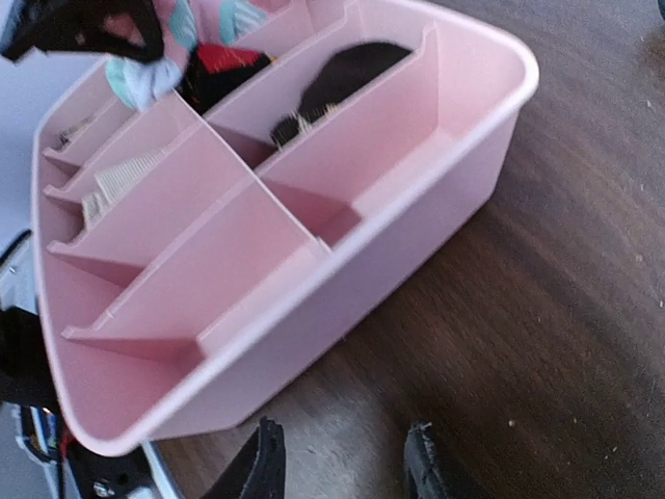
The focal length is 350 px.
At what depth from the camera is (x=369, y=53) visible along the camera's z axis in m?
0.175

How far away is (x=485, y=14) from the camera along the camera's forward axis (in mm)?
261

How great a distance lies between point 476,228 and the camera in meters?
0.179

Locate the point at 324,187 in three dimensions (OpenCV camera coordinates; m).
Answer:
(-0.007, -0.030, 0.173)

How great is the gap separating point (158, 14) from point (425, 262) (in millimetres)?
204

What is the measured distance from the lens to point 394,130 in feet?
0.579

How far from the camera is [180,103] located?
0.183m

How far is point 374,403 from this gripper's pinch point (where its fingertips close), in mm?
68

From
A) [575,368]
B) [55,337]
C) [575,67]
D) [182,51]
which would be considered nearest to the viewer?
[55,337]

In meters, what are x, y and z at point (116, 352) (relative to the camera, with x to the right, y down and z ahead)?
(-0.107, 0.051, 0.142)

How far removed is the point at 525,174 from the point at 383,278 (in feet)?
0.375

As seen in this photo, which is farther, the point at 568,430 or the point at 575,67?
the point at 575,67

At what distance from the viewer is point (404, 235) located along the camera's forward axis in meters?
0.125

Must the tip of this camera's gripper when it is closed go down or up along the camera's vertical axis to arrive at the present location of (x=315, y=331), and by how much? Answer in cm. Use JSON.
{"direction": "up", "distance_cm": 2.3}

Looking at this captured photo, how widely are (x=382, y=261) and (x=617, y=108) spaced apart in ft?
0.734

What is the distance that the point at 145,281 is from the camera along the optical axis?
13.3cm

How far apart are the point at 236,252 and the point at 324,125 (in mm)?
71

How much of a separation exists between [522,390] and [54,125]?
1.189ft

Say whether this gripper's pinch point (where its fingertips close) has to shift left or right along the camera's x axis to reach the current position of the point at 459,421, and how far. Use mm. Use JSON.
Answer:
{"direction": "right", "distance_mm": 54}

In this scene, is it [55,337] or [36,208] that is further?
[36,208]

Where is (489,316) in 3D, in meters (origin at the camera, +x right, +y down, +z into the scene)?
(0.074, 0.034, 0.159)

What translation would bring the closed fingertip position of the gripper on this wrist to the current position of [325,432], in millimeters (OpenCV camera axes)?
(-7, 34, 61)

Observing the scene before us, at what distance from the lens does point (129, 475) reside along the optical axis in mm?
154

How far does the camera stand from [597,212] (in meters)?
0.164

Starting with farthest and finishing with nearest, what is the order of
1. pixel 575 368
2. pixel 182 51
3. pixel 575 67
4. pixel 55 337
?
pixel 575 67 → pixel 182 51 → pixel 575 368 → pixel 55 337

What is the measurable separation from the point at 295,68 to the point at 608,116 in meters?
0.215

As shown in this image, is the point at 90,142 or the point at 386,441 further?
the point at 90,142
